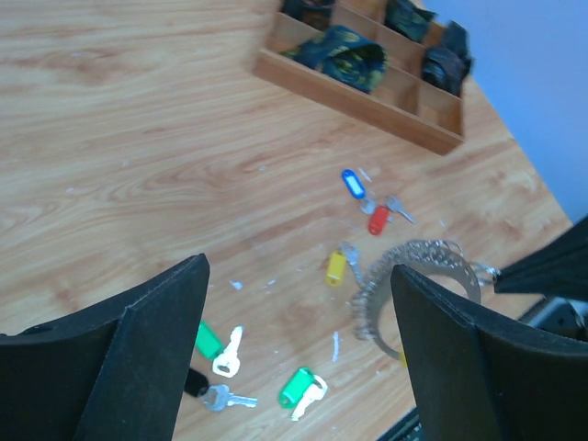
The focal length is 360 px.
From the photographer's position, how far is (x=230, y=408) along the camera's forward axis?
36.2cm

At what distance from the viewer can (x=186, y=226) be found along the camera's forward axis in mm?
414

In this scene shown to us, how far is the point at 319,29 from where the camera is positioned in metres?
0.544

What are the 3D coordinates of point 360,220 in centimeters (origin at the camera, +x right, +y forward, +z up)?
(8.5, 50.1, 0.4)

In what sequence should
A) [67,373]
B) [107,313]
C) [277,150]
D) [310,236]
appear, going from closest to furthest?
[67,373] < [107,313] < [310,236] < [277,150]

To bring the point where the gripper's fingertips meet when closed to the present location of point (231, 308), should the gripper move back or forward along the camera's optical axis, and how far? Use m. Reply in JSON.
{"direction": "forward", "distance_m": 0.249}

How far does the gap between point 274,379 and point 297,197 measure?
0.226 metres

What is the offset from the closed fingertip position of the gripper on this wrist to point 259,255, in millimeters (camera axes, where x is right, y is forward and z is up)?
(-47, 283, -20)

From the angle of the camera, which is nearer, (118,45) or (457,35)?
(118,45)

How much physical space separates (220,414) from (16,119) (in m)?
0.386

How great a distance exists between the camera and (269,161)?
0.485 meters

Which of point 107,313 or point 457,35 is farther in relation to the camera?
point 457,35

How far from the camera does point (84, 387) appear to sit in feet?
0.218

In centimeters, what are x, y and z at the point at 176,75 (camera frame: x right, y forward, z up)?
(-16.6, 48.3, 20.0)

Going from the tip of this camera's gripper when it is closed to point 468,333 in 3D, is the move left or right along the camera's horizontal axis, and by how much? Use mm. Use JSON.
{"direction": "right", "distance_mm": 38}

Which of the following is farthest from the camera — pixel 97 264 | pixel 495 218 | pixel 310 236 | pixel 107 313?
pixel 495 218

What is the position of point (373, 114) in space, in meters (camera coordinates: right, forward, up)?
(0.114, 0.553, 0.169)

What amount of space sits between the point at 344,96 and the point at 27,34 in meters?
0.412

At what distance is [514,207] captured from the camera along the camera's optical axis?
2.054ft

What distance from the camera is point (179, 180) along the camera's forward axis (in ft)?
1.414

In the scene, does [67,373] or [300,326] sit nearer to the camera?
[67,373]

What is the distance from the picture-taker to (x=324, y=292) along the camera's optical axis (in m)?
0.444

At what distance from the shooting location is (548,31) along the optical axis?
0.646 metres

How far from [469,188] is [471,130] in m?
0.135

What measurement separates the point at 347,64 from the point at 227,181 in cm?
26.8

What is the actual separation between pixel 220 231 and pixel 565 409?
395 millimetres

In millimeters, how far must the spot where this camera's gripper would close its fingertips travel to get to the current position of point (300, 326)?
287
